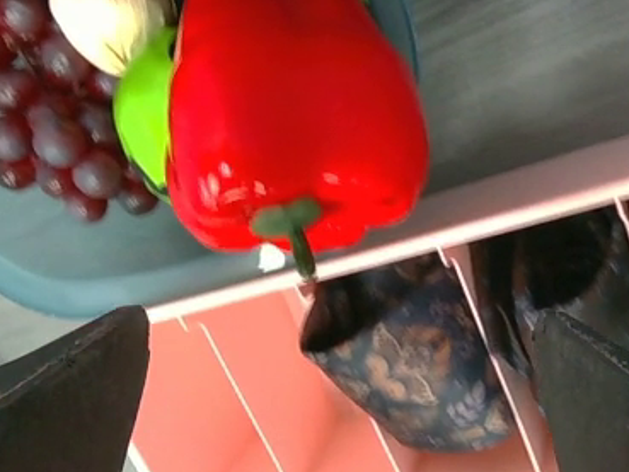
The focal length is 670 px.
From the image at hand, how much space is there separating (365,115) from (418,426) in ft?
0.454

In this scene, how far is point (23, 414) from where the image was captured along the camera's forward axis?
9.5 cm

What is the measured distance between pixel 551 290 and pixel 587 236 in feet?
0.078

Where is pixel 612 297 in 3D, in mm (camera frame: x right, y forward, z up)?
(95, 208, -20)

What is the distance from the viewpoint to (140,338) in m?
0.146

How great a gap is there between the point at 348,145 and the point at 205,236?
2.02 inches

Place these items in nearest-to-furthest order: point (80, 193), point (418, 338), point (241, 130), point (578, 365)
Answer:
point (578, 365) < point (241, 130) < point (418, 338) < point (80, 193)

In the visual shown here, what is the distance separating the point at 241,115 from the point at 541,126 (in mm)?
159

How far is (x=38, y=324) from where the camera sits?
17.41 inches

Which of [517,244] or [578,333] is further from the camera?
[517,244]

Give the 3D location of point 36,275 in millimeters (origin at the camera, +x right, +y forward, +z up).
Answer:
(-128, 313, -18)

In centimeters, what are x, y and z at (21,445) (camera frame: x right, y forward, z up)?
(-4.1, 9.4, -2.9)

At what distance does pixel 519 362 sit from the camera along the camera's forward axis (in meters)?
0.241

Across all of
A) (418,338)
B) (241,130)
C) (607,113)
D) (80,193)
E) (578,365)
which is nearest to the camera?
(578,365)

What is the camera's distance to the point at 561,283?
21.6 cm

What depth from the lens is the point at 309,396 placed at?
0.342 metres

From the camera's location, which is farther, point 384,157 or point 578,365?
point 384,157

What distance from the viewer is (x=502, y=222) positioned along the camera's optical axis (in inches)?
8.25

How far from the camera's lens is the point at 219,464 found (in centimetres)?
36.0

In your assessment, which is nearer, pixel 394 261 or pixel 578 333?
pixel 578 333

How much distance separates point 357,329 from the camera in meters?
0.242

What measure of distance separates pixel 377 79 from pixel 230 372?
6.79 inches

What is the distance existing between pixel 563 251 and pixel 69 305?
21.3 cm
